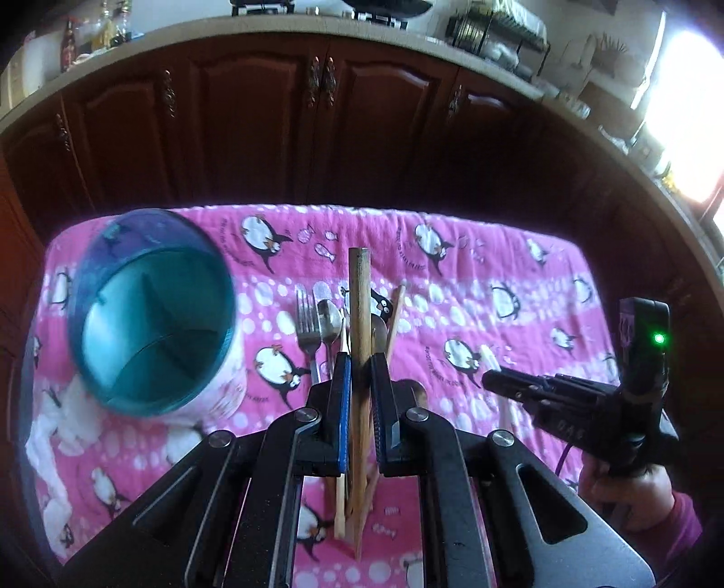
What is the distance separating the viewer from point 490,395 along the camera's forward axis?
0.259 m

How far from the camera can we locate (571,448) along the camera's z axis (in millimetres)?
226

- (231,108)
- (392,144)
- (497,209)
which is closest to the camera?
(231,108)

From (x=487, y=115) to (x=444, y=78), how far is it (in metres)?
0.227

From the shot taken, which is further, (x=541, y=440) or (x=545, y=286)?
(x=545, y=286)

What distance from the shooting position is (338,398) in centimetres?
8.9

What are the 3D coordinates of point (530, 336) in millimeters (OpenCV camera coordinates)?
(227, 53, 316)

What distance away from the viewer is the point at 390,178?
0.912 metres

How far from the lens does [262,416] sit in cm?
21.0

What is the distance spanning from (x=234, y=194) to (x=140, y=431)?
0.803 metres

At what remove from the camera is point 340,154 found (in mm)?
791

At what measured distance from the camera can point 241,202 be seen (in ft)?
2.753

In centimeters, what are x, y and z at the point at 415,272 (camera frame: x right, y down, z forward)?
(6.5, -2.6, 31.1)

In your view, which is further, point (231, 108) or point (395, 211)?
point (231, 108)

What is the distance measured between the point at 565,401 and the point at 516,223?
1032 millimetres

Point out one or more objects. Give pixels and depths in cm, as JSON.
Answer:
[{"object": "metal spoon", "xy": [329, 317], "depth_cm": 27.4}, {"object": "pink cloth", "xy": [521, 253], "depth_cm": 34.5}]

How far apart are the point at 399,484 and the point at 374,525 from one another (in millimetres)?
43

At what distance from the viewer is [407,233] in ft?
0.999
